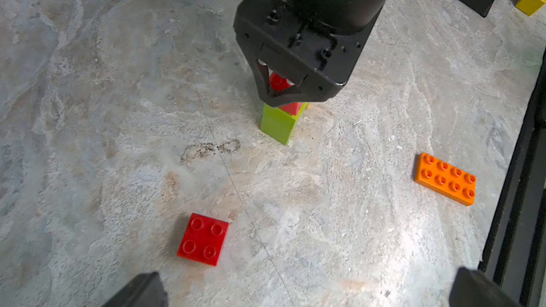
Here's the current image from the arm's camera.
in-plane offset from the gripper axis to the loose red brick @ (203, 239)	8.3 centimetres left; 10.8 centimetres down
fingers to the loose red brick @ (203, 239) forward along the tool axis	11.3 centimetres
